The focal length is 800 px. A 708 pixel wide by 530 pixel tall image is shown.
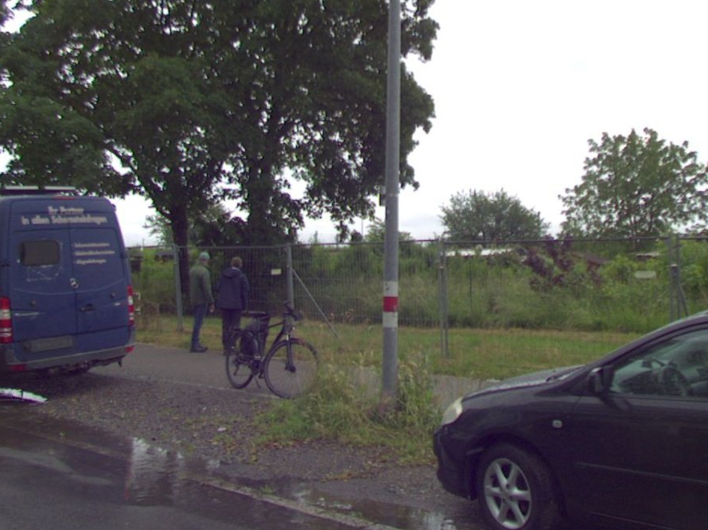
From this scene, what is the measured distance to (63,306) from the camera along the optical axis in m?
10.4

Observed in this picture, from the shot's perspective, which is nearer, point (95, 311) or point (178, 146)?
point (95, 311)

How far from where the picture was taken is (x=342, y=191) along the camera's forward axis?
25016 mm

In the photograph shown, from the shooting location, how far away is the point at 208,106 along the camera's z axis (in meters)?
22.6

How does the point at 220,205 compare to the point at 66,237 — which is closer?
the point at 66,237

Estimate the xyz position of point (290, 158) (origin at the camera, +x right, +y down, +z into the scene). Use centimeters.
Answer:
(-226, -375, 2874)

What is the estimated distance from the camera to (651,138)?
211ft

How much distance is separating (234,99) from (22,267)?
14187mm

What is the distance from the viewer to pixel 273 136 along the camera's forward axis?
26.6 meters

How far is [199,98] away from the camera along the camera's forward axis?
22.9 meters

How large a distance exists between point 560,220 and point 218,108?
48325 millimetres

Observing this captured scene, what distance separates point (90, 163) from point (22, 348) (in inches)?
530

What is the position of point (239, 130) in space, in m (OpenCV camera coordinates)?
(-3.33, -3.81, 23.28)

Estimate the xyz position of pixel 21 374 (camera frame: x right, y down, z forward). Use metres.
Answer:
(-4.10, 1.31, 9.99)

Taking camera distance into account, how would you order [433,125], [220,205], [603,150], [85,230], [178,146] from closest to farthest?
[85,230]
[178,146]
[220,205]
[433,125]
[603,150]

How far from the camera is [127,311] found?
11.1m

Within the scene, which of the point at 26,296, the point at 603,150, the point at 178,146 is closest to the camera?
the point at 26,296

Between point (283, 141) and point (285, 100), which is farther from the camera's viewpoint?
point (283, 141)

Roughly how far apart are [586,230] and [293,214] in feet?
147

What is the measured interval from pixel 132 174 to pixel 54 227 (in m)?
17.3

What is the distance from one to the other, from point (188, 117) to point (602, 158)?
50.0m

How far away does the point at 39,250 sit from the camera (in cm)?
1042

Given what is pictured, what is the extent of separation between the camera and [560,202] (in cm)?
6415
